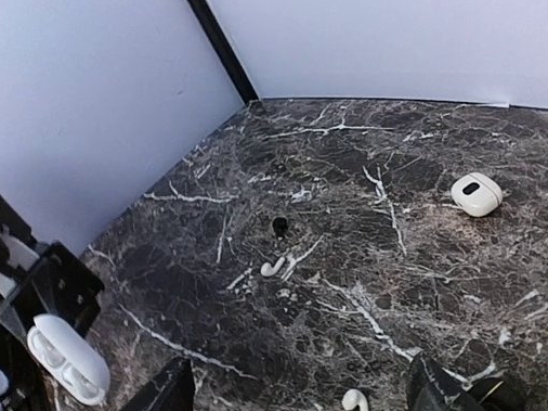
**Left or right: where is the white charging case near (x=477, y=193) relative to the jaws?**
right

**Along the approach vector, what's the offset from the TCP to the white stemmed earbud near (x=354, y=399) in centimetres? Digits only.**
9.6

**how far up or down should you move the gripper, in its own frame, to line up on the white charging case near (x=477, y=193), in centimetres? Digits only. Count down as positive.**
6.3

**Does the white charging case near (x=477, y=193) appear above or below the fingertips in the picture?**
above

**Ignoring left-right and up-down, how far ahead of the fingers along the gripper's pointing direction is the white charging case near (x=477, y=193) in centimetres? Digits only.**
24.5

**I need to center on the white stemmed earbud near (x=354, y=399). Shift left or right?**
right

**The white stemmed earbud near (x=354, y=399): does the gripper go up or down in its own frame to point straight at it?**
down

